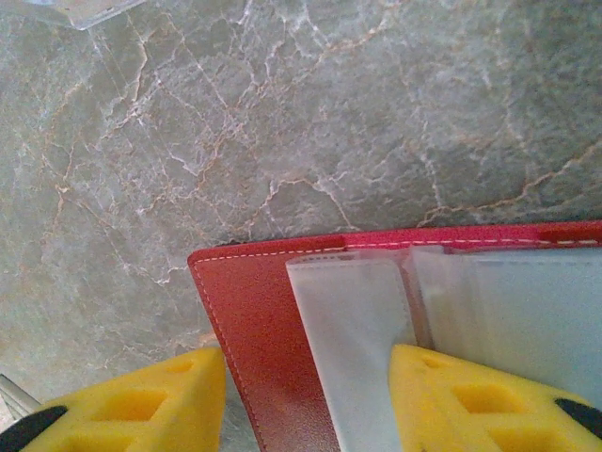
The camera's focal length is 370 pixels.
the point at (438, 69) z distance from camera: 6.8 centimeters
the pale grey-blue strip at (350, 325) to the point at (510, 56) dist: 6.8 centimeters
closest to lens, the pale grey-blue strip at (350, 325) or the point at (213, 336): the pale grey-blue strip at (350, 325)
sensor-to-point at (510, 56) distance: 6.1 centimeters
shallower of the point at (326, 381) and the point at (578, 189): the point at (578, 189)
